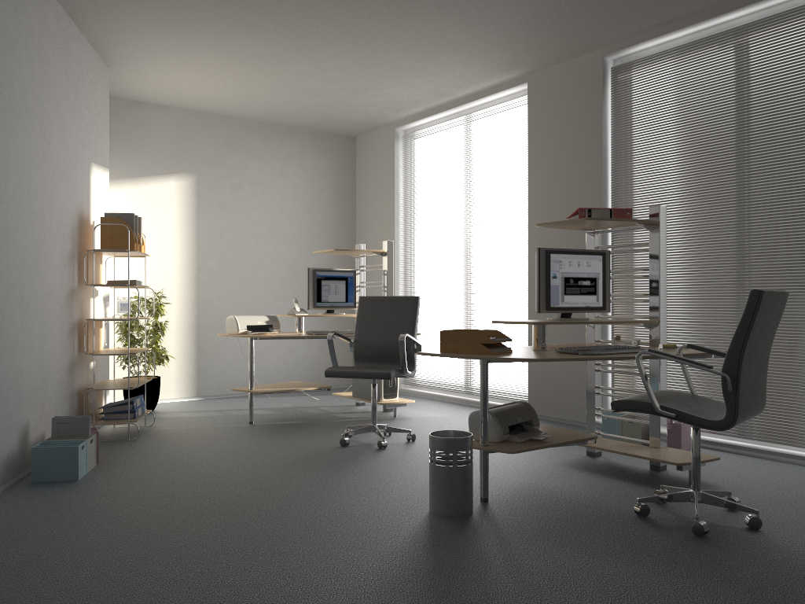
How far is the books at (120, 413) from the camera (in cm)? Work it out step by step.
Endpoints: (101, 418), (146, 409)
Actual size ≈ 34.9 cm
Apparent size = √((146 − 101)² + (418 − 409)²) = 46 px
Focal length ≈ 700 px
Depth = focal length × actual size ÷ apparent size = 700 × 34.9 ÷ 46 = 531.1 cm
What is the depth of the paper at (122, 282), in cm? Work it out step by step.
Endpoints: (106, 283), (142, 282)
Actual size ≈ 28.0 cm
Apparent size = √((142 − 106)² + (283 − 282)²) = 36 px
Depth = focal length × actual size ÷ apparent size = 700 × 28.0 ÷ 36 = 544.4 cm
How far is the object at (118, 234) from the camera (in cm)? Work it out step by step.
Endpoints: (100, 232), (141, 232)
Actual size ≈ 30.8 cm
Apparent size = 141 − 100 = 41 px
Depth = focal length × actual size ÷ apparent size = 700 × 30.8 ÷ 41 = 525.9 cm
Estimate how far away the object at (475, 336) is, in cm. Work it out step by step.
Endpoints: (440, 337), (510, 338)
Actual size ≈ 37.0 cm
Apparent size = √((510 − 440)² + (338 − 337)²) = 70 px
Depth = focal length × actual size ÷ apparent size = 700 × 37.0 ÷ 70 = 370.0 cm
